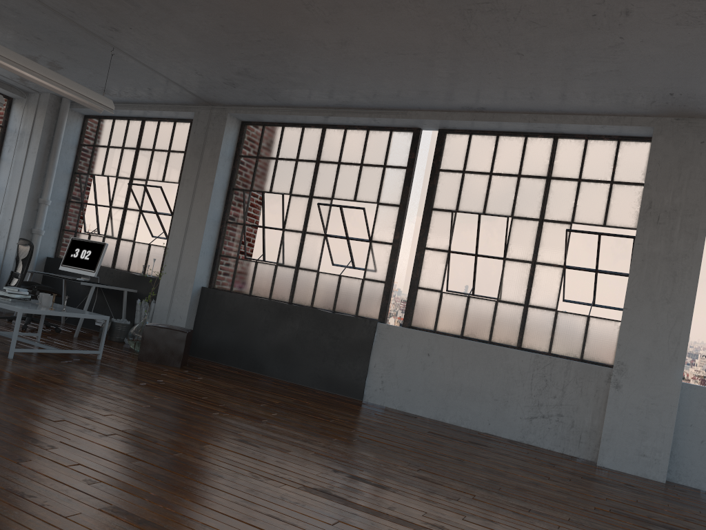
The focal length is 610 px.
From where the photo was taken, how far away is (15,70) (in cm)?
571

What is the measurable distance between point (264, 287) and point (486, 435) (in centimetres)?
329

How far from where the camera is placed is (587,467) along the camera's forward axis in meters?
5.36

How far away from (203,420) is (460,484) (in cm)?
183

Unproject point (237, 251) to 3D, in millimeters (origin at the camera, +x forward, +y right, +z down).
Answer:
(7974, -1507, -398)

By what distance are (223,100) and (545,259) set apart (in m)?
4.39

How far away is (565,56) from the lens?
4.86m

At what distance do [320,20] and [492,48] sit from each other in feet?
4.69

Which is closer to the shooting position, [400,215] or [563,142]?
[563,142]

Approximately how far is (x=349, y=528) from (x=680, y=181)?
455 centimetres

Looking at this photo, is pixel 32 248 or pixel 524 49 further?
pixel 32 248

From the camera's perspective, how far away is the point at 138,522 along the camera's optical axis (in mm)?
2392

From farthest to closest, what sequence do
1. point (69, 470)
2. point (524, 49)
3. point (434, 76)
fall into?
1. point (434, 76)
2. point (524, 49)
3. point (69, 470)

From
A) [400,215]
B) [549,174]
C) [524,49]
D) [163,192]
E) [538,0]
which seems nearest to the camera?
[538,0]

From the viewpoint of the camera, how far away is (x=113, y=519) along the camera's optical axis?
7.79ft

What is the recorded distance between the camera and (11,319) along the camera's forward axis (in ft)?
24.7

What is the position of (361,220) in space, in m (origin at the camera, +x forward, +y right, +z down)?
(7.03, 0.10, -0.71)

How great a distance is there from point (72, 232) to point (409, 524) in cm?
810

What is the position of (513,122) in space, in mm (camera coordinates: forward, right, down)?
(6279, 1647, -1638)

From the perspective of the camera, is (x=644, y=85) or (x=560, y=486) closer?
(x=560, y=486)

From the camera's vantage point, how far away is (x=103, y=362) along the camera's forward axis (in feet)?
19.9

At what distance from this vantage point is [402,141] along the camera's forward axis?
715cm

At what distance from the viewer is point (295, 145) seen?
779cm
